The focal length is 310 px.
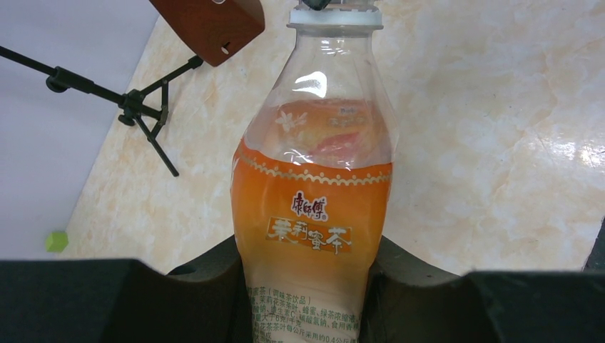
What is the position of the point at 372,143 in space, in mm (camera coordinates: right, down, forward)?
(18, -7, 84)

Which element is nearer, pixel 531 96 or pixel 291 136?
pixel 291 136

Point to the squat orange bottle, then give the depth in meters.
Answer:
[312,207], 0.079 meters

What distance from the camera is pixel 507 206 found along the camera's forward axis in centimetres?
23.9

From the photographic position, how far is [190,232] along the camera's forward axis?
411mm

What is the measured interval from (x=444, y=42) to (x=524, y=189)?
155 mm

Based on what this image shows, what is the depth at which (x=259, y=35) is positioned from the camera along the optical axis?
1.426 feet

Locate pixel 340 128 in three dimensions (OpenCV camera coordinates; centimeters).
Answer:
(0.9, -1.2, 8.4)

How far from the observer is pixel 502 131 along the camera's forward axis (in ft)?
0.831

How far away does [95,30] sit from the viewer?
0.530 metres

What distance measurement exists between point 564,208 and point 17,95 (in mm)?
707

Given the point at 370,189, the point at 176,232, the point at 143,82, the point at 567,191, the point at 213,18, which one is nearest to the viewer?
the point at 370,189

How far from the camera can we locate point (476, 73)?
27.5 centimetres

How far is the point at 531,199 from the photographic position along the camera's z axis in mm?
233

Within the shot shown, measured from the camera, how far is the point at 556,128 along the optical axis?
0.772ft

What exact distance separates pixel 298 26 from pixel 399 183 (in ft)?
0.719

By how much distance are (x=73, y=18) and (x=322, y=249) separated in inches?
25.03

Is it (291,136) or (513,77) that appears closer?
(291,136)
